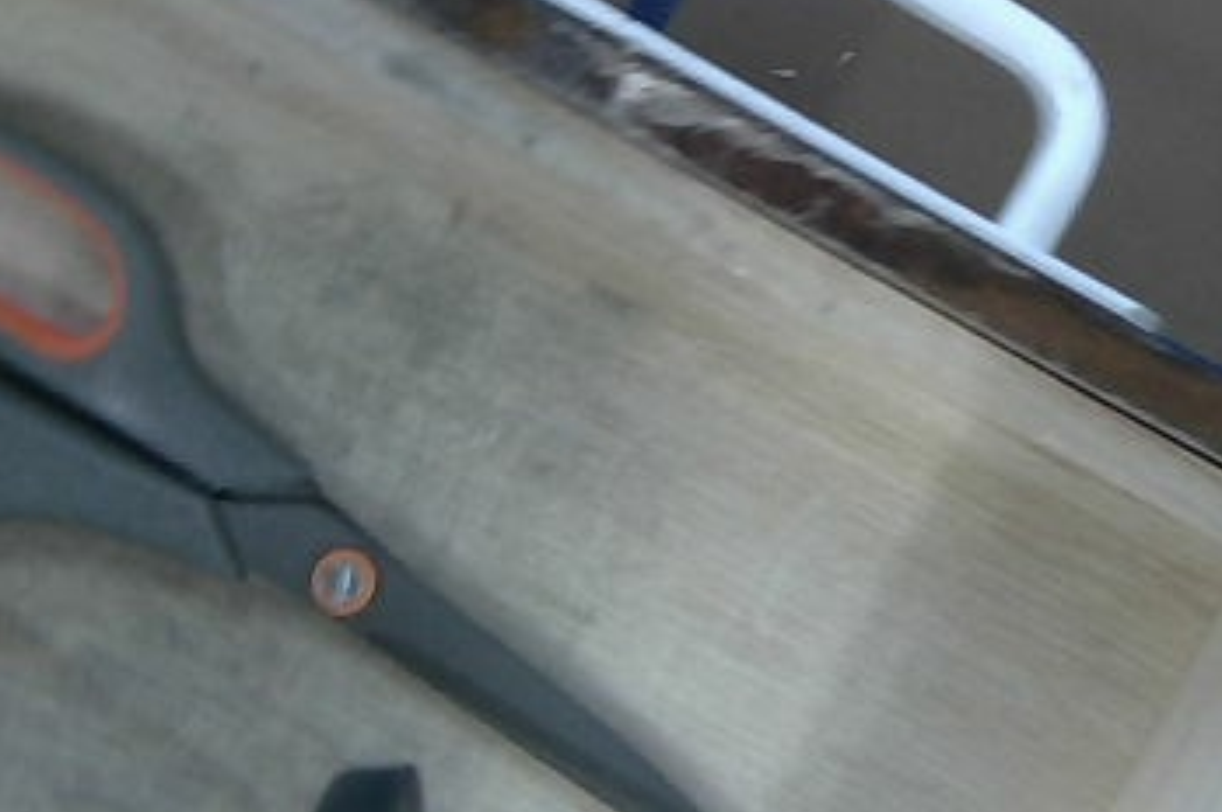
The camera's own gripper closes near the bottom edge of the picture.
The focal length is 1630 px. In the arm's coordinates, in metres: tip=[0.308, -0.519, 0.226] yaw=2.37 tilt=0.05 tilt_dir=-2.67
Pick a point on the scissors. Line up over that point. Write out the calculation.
Scissors: pixel (15, 379)
Where the gripper would land: (855, 498)
Gap right in the image ≈ -0.138 m
Gap up in the image ≈ 0.026 m
Image right, in the arm's axes = (cos(yaw), sin(yaw)) = (cos(2.37), sin(2.37)) = (-0.717, 0.697)
Image up, in the arm's axes = (-sin(yaw), cos(yaw)) = (-0.697, -0.717)
Move = gap right · image right + gap up · image up = -0.138 · (-0.717, 0.697) + 0.026 · (-0.697, -0.717) = (0.081, -0.115) m
New position = tip + move = (0.308, -0.519) + (0.081, -0.115) = (0.389, -0.634) m
Length of the move = √(0.081² + (-0.115)²) = 0.141 m
Lined up before moving (within 0.02 m)? 0.141 ≥ 0.02, so no
